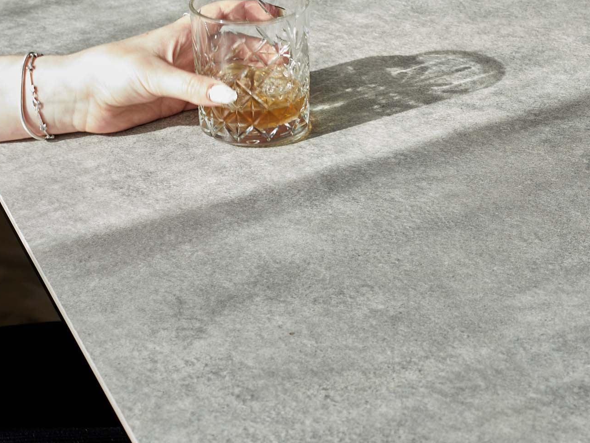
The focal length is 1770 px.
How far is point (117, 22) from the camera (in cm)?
140.3
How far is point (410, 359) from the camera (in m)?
1.04
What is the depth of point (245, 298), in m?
1.09
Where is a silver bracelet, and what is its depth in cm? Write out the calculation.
Pixel: (34, 99)
Edges: (26, 54), (38, 139)
Apparent size = √((38 − 26)² + (139 − 54)²) = 86 px
Real size ≈ 6.1 cm
Depth = focal length × real size / apparent size = 1770 × 6.1 / 86 = 125.5 cm
